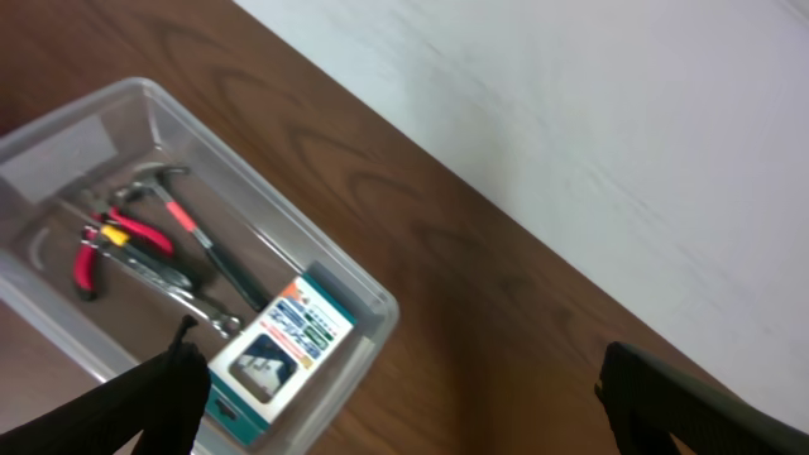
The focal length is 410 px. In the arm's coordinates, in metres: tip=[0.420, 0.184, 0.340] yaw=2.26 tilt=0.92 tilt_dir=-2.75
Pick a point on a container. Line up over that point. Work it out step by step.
Container: at (73, 152)
Spot straight below the gripper: (272, 405)
Gap right in the picture ≈ -0.192 m
Gap up in the picture ≈ 0.189 m
Picture right, in the arm's axes = (cos(yaw), sin(yaw)) = (cos(2.26), sin(2.26)) = (-0.636, 0.772)
Picture up, in the arm's axes = (-sin(yaw), cos(yaw)) = (-0.772, -0.636)
Move = gap right * picture right + gap up * picture up = -0.192 * (-0.636, 0.772) + 0.189 * (-0.772, -0.636) = (-0.024, -0.268) m
Goal = tip + move = (0.420, 0.184) + (-0.024, -0.268) = (0.396, -0.084) m
Distance to move = sqrt((-0.024)^2 + (-0.268)^2) = 0.269 m
Lined up before moving (within 0.02 m)? 0.269 >= 0.02, so no
